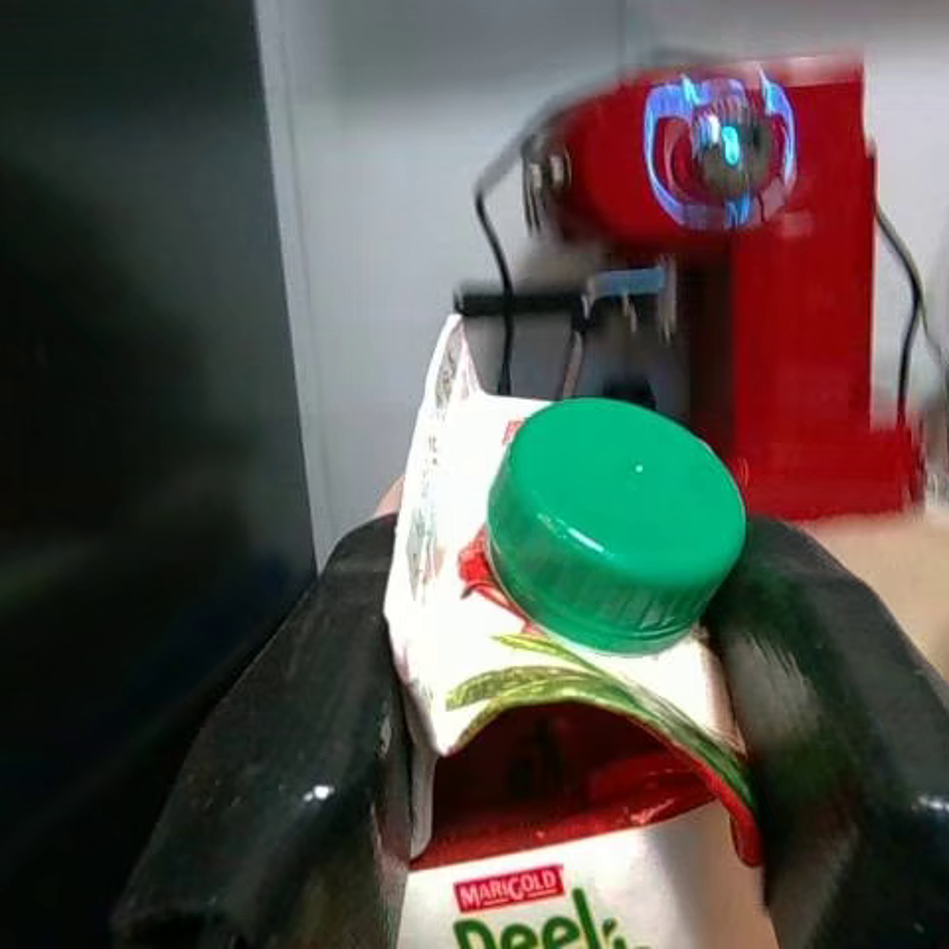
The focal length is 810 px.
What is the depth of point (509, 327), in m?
0.60
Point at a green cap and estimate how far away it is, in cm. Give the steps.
Location: (615, 522)
Endpoints: (501, 462), (719, 586)
Apparent size = √((719 − 501)² + (586 − 462)²) = 251 px
True size ≈ 2.4 cm
Distance from the camera = focal length × true size ÷ apparent size = 810 × 2.4 ÷ 251 = 7.7 cm
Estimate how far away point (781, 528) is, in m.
0.09
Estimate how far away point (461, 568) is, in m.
0.08
